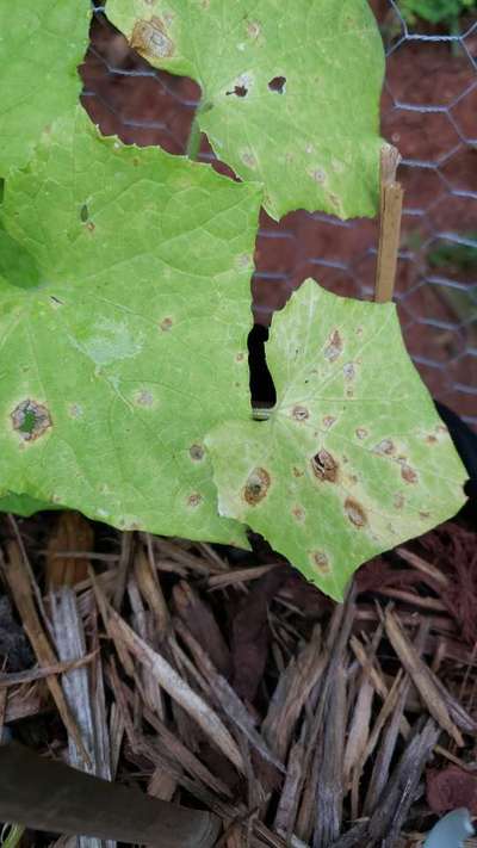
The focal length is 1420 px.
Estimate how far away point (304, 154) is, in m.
0.548
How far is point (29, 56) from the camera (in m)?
0.533
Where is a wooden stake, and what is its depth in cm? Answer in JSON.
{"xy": [389, 224], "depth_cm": 54.3}
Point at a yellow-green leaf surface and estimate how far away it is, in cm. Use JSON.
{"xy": [338, 443], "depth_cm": 52.0}
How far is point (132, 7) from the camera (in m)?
0.527
